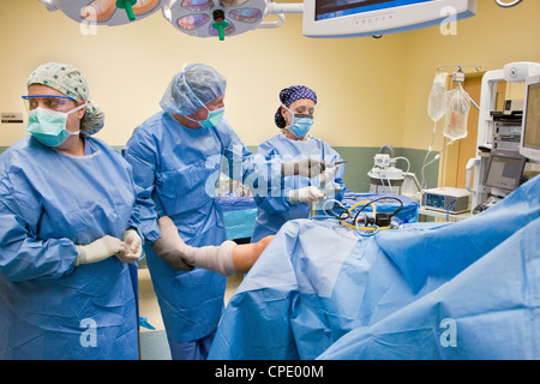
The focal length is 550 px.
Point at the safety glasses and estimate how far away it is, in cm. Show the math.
Pixel: (48, 102)
Edges: (24, 101), (76, 102)
Size in the image = sqrt((76 - 24)^2 + (102 - 101)^2) = 52 px
Real size: about 15.5 cm
Distance from the camera = focal length * real size / size in the image = 550 * 15.5 / 52 = 163.9 cm
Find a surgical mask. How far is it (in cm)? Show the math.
Pixel: (51, 125)
Edges: (27, 126), (79, 131)
Size in the image = sqrt((79 - 27)^2 + (131 - 126)^2) = 52 px
Real size: about 15.6 cm
Distance from the camera = focal length * real size / size in the image = 550 * 15.6 / 52 = 165.0 cm
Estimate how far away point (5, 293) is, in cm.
169.3
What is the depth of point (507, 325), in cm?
97.1
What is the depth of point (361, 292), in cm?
137.1
